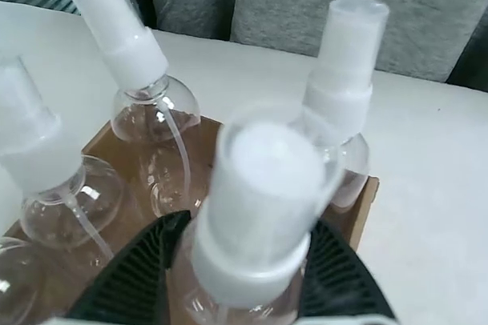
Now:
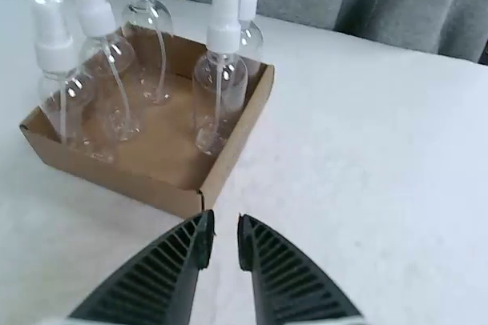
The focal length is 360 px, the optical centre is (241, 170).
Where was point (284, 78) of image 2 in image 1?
[376, 164]
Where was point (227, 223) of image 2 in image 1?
out of view
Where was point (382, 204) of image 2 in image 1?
out of view
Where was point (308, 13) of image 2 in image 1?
[411, 59]
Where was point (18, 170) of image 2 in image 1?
out of view
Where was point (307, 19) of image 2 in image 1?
[407, 67]
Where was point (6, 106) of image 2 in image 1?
out of view
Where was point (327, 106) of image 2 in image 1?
[453, 218]
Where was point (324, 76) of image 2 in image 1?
[440, 160]
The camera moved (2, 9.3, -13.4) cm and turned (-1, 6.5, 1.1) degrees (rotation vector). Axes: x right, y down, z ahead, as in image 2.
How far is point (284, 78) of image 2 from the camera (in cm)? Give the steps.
Match in image 1: (376, 164)
Lens distortion: small
Without the rotation = (376, 164) rotated by (1, -6.5, -1.1) degrees = (331, 156)
Disparity in y = 156 - 78 = 78 px
Pixels from centre = 156 - 170 = -14 px
Depth = (focal length · move down - pixels from centre · move ahead) / disparity = (360 · 9.3 - (-14) · (-13.4)) / 78 = (3348 - 187.6) / 78 = 3160.4 / 78 = 40.5 cm
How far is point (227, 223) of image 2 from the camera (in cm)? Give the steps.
Match in image 1: out of view, so can't triangulate
Depth ≈ 30.2 cm
